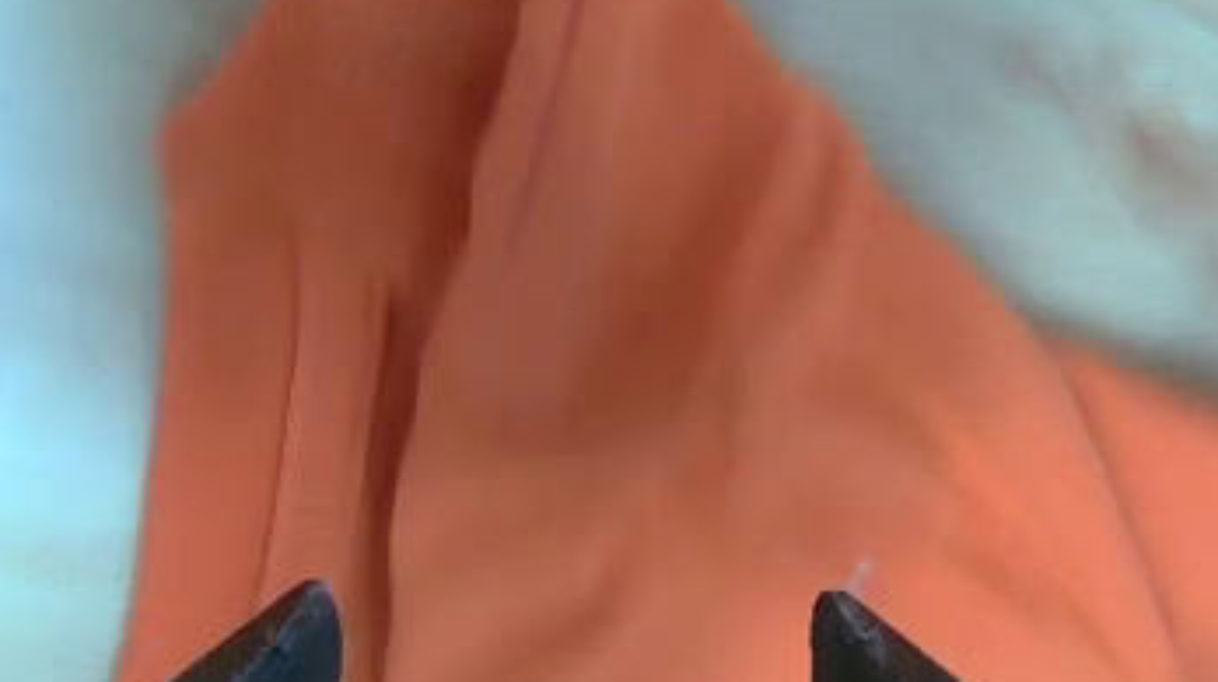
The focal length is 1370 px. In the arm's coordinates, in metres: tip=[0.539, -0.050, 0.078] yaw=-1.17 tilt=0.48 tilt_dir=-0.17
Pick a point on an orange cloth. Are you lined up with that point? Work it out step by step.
Orange cloth: pixel (568, 344)
Spot straight below the gripper: (493, 459)
Error right in the image: about 0.010 m
Error up in the image: about 0.015 m
Image right, in the arm's axes = (cos(yaw), sin(yaw)) = (cos(-1.17), sin(-1.17)) = (0.390, -0.921)
Image up, in the arm's axes = (-sin(yaw), cos(yaw)) = (0.921, 0.390)
Move = error right * image right + error up * image up = 0.010 * (0.390, -0.921) + 0.015 * (0.921, 0.390) = (0.018, -0.003) m
Target = tip + move = (0.539, -0.050) + (0.018, -0.003) = (0.557, -0.053) m
Distance to move = sqrt(0.018^2 + (-0.003)^2) = 0.018 m
Lined up (within 0.02 m)? 0.018 < 0.02, so yes
